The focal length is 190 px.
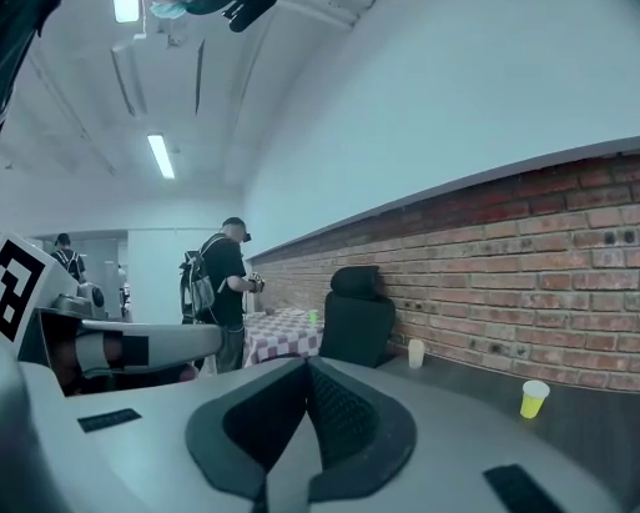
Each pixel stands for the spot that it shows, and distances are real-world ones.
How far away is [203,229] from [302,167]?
2806 mm

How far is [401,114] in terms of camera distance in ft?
2.10

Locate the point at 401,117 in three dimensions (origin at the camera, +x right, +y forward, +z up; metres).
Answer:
(0.332, 0.642, 0.560)

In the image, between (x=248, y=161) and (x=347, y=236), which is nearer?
(x=347, y=236)

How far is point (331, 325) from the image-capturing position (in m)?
1.04

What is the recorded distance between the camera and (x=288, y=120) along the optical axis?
5.217 feet

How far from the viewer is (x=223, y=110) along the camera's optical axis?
1.75 metres

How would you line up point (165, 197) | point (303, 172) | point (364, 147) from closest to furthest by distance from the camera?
1. point (364, 147)
2. point (303, 172)
3. point (165, 197)

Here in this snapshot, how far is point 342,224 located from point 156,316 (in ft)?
12.02

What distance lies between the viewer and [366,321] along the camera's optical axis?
33.43 inches

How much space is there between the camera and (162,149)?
5.778ft

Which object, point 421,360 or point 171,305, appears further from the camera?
point 171,305

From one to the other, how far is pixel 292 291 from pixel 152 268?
2.87m

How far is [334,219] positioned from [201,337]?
0.99m

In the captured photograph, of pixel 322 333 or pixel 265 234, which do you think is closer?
pixel 322 333

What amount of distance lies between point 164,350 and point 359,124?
108.5 centimetres

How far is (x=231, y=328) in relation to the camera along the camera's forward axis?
1.13 m

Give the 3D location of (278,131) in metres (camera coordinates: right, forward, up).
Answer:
(-0.428, 1.806, 1.354)

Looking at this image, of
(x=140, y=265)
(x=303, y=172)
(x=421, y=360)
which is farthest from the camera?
(x=140, y=265)

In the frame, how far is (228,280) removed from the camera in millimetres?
1100

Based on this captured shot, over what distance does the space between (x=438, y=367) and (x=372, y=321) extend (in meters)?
0.34

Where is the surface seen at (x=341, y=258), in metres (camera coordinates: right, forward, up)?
(0.139, 1.229, -0.016)

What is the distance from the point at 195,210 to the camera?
3.18 meters
